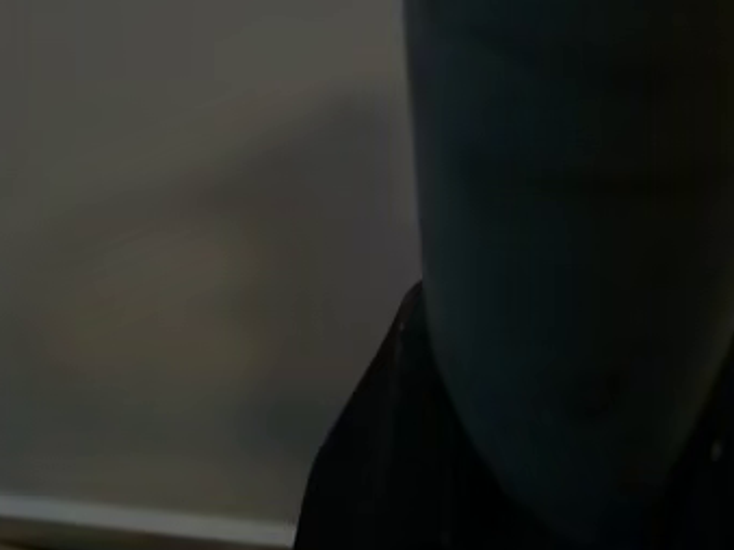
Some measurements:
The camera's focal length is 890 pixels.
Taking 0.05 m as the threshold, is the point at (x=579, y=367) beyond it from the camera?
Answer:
yes
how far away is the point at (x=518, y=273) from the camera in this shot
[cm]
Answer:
5.8 cm
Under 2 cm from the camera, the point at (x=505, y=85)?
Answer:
no
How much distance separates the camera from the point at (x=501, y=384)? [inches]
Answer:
2.6 in
